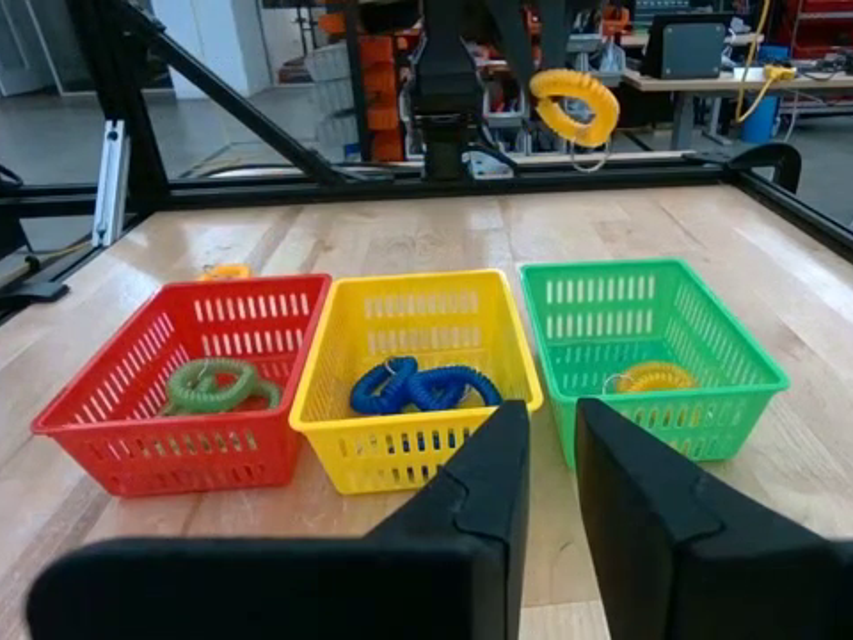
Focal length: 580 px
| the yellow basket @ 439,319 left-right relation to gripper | left |
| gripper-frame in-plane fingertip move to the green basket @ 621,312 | 7.5 cm right and 7.3 cm down |
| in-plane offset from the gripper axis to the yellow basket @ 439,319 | 4.7 cm left and 7.4 cm down |
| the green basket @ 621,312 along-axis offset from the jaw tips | 27.3 cm |
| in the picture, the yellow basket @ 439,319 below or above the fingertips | above |
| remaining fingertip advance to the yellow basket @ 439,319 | 26.2 cm |
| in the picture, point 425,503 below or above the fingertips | below |
